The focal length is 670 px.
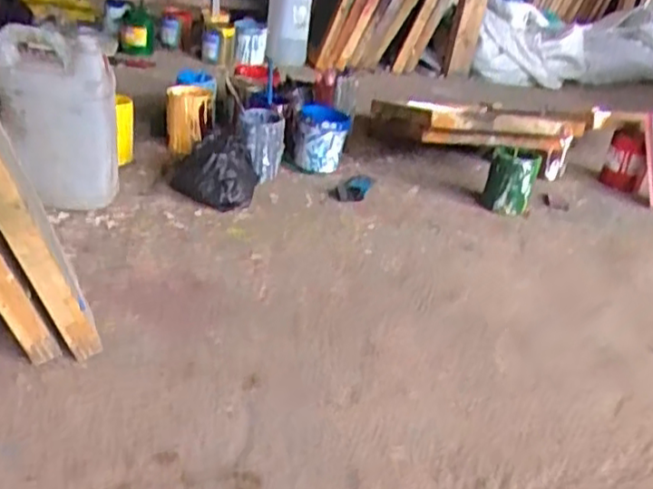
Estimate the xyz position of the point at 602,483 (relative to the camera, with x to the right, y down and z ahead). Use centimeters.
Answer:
(33.4, 28.9, 81.3)

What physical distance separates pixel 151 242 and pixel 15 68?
34.6 cm

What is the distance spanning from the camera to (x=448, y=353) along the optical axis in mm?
980

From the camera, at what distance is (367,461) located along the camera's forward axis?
792 millimetres

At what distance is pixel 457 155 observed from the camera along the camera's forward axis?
1680 millimetres

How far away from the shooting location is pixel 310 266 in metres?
1.154

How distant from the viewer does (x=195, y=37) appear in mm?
1982

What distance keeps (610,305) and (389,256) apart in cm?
39.3

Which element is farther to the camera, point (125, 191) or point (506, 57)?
point (506, 57)

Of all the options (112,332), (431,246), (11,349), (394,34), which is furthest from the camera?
(394,34)

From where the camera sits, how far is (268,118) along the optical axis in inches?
55.07

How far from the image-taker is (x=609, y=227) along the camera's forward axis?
1473mm

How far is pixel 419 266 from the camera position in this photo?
1.189 meters

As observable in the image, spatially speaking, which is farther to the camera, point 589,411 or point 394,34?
point 394,34

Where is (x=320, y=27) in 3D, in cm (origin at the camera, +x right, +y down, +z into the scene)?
(-1.9, -70.8, 219.5)

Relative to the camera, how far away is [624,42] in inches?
103.76

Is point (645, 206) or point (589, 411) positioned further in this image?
point (645, 206)

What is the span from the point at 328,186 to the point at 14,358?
2.428ft

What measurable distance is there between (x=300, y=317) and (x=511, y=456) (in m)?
0.361

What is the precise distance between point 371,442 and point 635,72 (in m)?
2.355

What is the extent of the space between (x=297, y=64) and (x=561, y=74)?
915 millimetres

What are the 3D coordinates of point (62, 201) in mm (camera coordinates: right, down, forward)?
(-482, -79, 1228)

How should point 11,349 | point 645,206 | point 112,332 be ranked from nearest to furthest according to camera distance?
point 11,349 < point 112,332 < point 645,206
